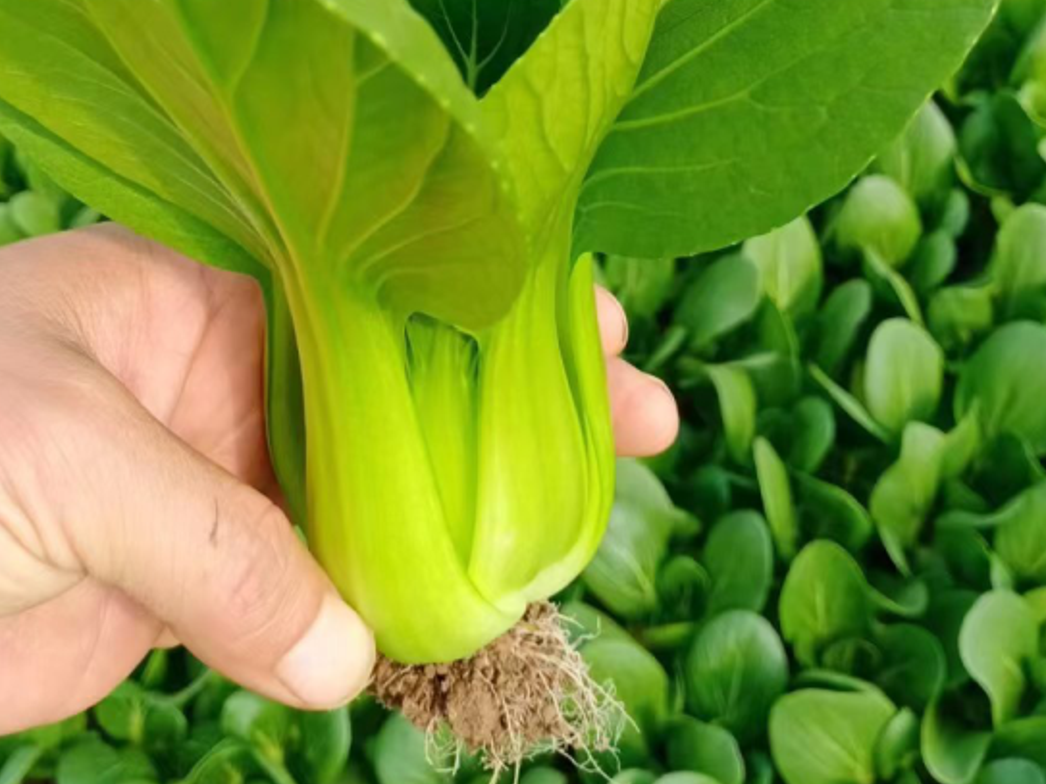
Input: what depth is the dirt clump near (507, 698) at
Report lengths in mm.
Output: 386 mm.
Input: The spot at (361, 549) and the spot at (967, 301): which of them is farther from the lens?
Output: The spot at (967, 301).
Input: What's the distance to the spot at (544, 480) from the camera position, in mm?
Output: 349 mm.
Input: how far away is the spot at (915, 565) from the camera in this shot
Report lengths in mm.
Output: 439 mm.
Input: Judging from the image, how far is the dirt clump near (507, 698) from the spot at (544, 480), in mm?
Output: 57 mm.
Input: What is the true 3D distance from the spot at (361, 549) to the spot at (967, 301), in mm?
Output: 170 mm.
